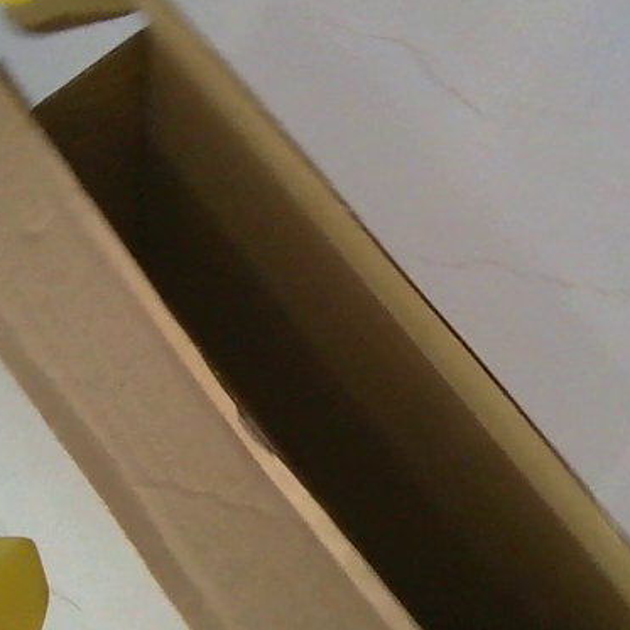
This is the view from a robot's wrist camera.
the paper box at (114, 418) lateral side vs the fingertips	left
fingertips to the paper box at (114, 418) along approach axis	82 millimetres
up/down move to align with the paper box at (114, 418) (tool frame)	down 30 millimetres
